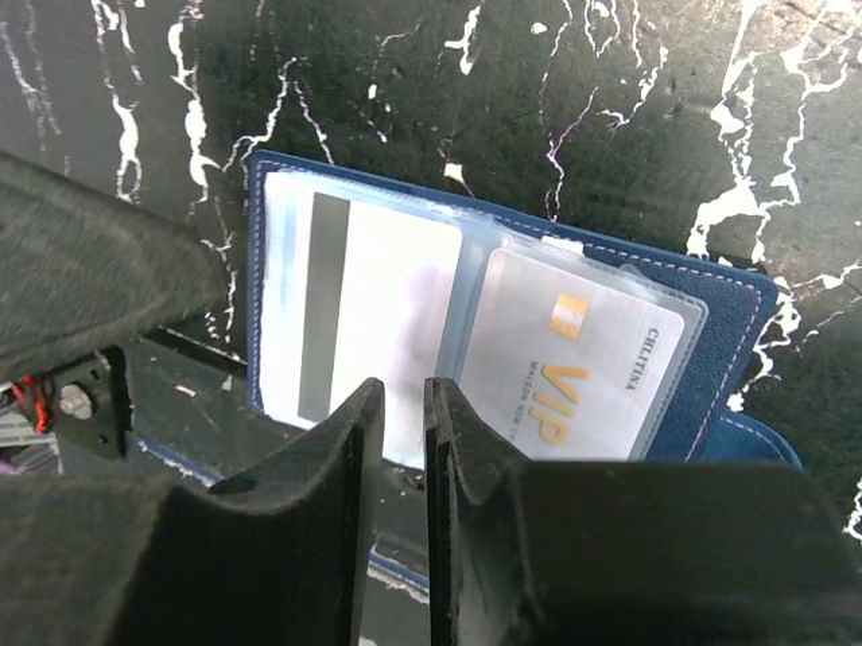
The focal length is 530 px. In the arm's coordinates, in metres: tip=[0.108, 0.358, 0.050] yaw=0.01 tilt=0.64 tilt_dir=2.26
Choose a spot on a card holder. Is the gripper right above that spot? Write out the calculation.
Card holder: pixel (741, 296)
Going straight down, the gripper lands at: (439, 352)
Gap right in the image ≈ 0.081 m
Gap up in the image ≈ 0.030 m
Image right, in the arm's axes = (cos(yaw), sin(yaw)) = (cos(0.01), sin(0.01)) = (1.000, 0.010)
Image up, in the arm's axes = (-sin(yaw), cos(yaw)) = (-0.010, 1.000)
Move = gap right · image right + gap up · image up = 0.081 · (1.000, 0.010) + 0.030 · (-0.010, 1.000) = (0.081, 0.031) m
Target = tip + move = (0.108, 0.358) + (0.081, 0.031) = (0.189, 0.389) m
Distance to move = √(0.081² + 0.031²) = 0.087 m
Lined up (within 0.02 m)? 0.087 ≥ 0.02, so no
